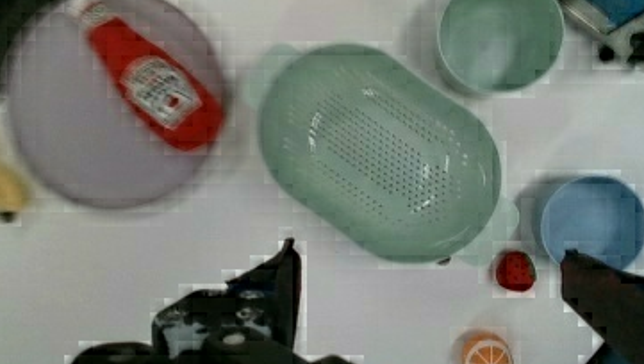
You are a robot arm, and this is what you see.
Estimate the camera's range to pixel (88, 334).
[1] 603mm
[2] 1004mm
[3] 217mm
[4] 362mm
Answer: 1
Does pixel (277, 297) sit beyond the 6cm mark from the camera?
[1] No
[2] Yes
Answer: 2
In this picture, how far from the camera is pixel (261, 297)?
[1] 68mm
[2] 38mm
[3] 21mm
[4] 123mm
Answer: 4
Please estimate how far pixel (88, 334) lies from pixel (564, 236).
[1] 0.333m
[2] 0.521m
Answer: 2
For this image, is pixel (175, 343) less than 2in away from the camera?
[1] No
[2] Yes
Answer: 1
